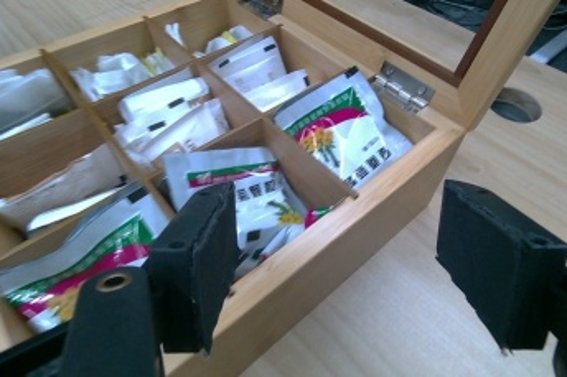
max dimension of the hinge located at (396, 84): 3.6 cm
